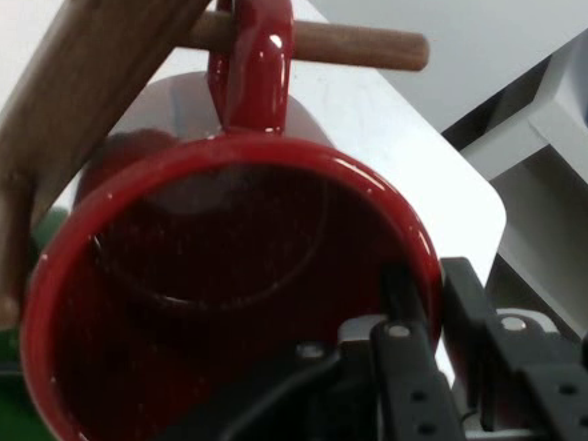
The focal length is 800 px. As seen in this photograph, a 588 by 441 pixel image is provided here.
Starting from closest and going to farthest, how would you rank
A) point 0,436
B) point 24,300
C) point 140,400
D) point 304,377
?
1. point 304,377
2. point 24,300
3. point 140,400
4. point 0,436

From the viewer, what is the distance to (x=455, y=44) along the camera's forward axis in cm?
111.1

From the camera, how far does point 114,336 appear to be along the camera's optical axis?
0.23m

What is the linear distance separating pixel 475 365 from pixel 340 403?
0.03 meters

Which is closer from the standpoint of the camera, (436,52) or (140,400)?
(140,400)

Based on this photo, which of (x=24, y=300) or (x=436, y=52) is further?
(x=436, y=52)

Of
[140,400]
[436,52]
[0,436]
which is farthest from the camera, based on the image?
[436,52]

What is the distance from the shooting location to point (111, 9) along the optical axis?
0.17 m

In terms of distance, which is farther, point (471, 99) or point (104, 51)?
point (471, 99)

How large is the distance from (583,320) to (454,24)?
22.98 inches

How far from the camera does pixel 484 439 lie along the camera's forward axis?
12.2 cm

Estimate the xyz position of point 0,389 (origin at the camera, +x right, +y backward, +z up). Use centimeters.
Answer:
(-12.2, -33.8, -7.0)

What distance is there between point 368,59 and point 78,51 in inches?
2.71

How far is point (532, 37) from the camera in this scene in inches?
42.26

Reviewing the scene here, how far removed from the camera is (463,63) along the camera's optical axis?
1133 millimetres

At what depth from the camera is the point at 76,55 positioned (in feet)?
0.61

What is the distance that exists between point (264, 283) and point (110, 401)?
0.07 metres

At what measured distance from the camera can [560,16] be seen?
3.415 feet

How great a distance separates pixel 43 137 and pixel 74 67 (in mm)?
28

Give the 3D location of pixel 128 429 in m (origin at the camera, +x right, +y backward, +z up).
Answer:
(-0.042, -0.209, -0.054)

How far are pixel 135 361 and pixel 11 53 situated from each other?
0.32 metres

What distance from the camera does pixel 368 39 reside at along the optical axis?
0.642ft

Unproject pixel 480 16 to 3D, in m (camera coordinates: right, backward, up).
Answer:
(0.246, -1.067, 0.270)
